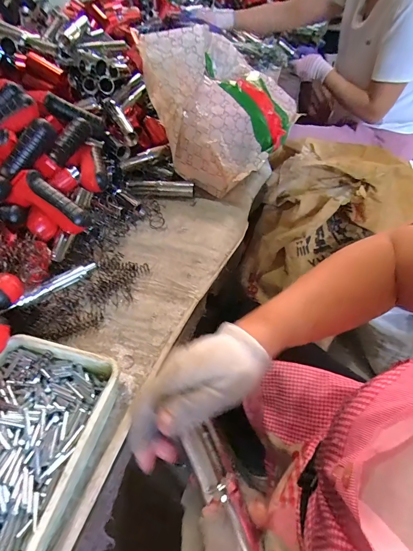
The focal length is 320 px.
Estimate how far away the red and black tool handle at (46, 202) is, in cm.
45.7
